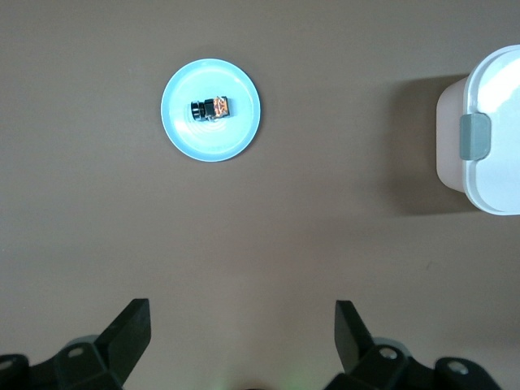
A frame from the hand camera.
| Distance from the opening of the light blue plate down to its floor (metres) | 0.010 |
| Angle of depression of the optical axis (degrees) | 81 |
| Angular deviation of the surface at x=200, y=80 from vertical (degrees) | 88 |
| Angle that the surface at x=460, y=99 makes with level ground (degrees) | 76 |
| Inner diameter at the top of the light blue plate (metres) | 0.170 |
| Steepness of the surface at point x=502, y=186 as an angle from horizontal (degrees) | 2 |
